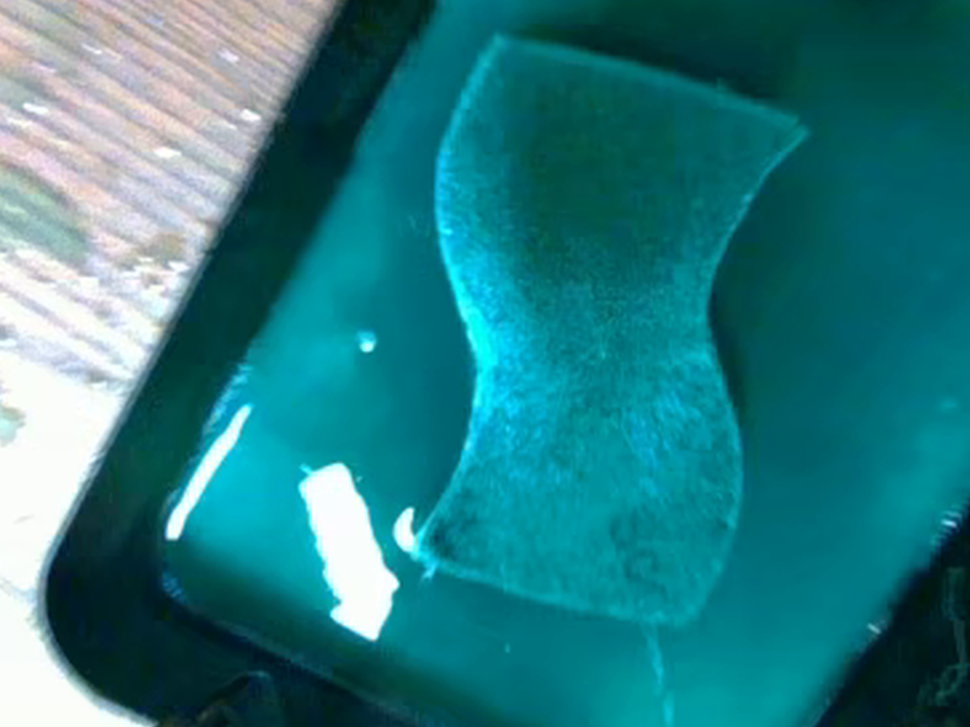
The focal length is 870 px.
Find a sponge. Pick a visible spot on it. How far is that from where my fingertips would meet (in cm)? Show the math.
Where the fingertips would meet: at (585, 726), depth ≈ 9.5 cm
Sponge: at (590, 376), depth ≈ 18.6 cm
Ahead = object depth - fingertip depth = 18.6 - 9.5 = 9.1 cm
Right of the fingertips ≈ 0.0 cm
Down from the fingertips ≈ -4.3 cm
Total distance = √(ahead² + right² + down²) = √(9.1² + 0.0² + (-4.3)²) = 10.1 cm
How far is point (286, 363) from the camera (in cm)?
20.7
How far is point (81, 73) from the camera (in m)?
0.193
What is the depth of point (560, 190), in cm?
17.9
